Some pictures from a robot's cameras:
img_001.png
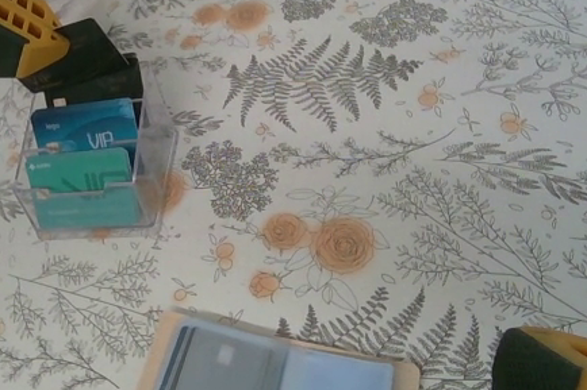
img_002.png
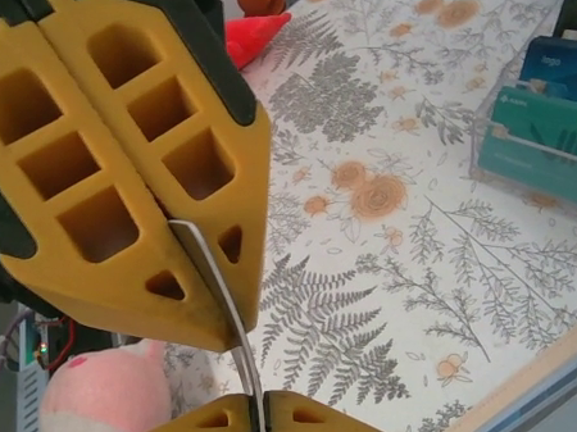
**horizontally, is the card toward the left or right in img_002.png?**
right

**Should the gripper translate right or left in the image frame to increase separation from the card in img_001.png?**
right

